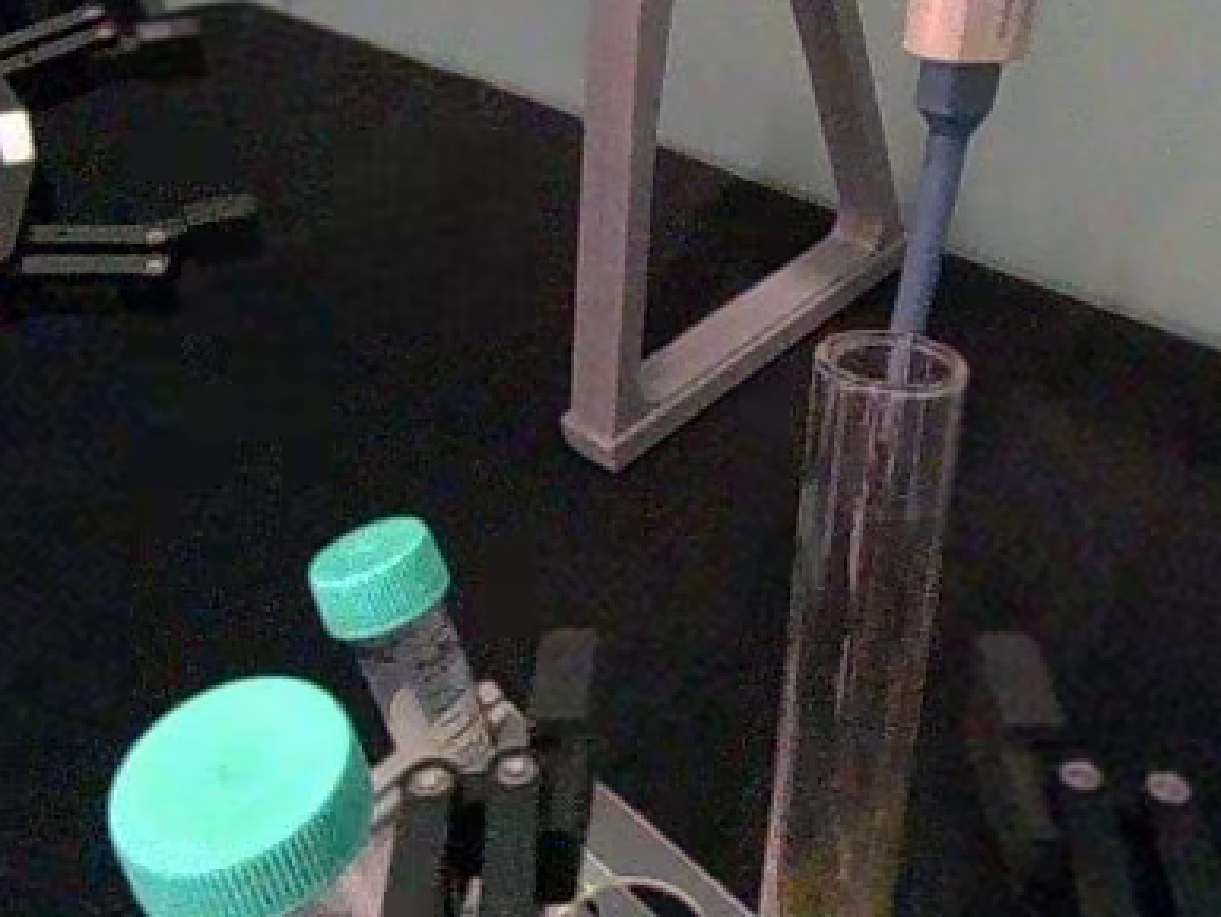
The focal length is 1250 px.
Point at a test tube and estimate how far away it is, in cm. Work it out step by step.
Location: (883, 391)
Opposite edges: (790, 624), (929, 638)
Size in pixels = sqrt((929 - 790)^2 + (638 - 624)^2) = 140 px
Actual size: about 1.7 cm
Depth = focal length * actual size / size in pixels = 1250 * 1.7 / 140 = 15.2 cm
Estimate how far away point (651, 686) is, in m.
0.332
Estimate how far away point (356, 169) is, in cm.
60.6
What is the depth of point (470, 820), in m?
0.137
